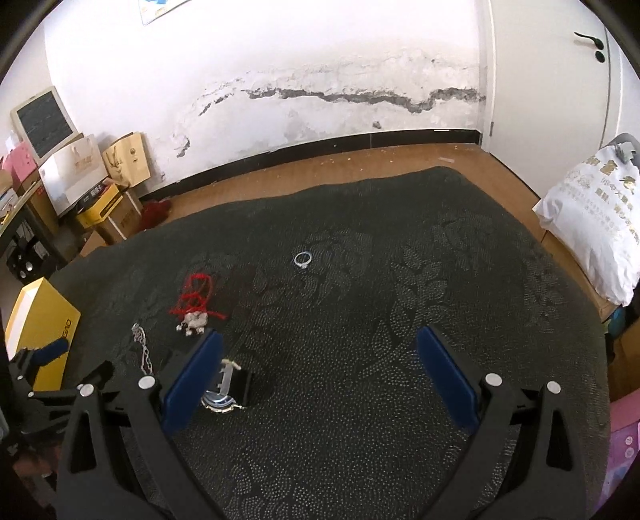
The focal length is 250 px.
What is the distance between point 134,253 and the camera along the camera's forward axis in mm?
352

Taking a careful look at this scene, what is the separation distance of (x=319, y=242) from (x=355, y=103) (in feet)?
4.271

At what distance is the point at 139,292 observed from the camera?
0.925 ft

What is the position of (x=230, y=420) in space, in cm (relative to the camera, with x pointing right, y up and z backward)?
(-7.7, -13.2, -16.4)

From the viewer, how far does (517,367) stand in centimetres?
14.6

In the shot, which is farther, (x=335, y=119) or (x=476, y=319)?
(x=335, y=119)

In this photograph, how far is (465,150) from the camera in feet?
4.242

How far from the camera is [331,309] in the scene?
22.2 cm

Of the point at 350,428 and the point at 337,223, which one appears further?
the point at 337,223

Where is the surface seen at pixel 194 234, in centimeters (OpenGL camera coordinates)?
(-19.7, 4.3, -34.3)

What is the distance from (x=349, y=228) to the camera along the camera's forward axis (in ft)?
0.951

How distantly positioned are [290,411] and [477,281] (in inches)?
8.32

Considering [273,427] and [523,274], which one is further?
[523,274]

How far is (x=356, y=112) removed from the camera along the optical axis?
4.089 ft

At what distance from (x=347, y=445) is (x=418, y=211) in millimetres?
271

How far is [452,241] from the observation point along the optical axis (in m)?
0.251

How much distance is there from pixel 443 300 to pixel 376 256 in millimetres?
84
